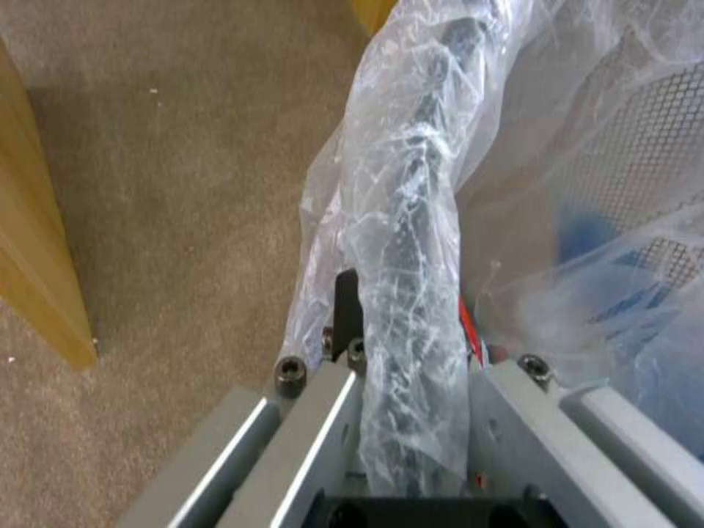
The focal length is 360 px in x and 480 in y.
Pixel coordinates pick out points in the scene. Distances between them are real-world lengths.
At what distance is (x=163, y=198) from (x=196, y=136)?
0.108 meters

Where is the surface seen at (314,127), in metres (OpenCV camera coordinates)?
(-0.067, -0.195, 0.676)

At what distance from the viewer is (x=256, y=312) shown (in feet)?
1.679

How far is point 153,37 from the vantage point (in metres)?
0.669

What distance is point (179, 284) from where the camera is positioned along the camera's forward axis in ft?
1.648

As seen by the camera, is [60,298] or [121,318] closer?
[60,298]

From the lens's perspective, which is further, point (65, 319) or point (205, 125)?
point (205, 125)

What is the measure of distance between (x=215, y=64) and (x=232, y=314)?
391 millimetres

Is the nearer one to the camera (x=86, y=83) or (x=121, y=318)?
(x=121, y=318)

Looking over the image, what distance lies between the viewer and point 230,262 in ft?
1.748

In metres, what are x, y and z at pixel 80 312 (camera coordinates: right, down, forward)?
(-0.328, 0.042, 0.432)

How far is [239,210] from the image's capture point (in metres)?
0.570

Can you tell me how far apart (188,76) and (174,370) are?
0.414 m

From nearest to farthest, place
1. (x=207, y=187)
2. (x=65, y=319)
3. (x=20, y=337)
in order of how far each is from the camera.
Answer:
(x=65, y=319), (x=20, y=337), (x=207, y=187)

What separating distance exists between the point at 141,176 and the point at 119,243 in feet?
0.305

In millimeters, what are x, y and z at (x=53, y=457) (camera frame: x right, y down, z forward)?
(-328, 158, 395)

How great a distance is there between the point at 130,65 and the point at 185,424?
1.616 ft

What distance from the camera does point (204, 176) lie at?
1.900 ft

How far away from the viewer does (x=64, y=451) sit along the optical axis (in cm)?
39.9

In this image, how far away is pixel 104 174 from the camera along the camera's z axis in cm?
54.0

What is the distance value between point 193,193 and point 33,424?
0.963 feet

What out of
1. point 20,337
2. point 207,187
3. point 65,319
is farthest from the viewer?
point 207,187

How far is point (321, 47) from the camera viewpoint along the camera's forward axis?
773mm
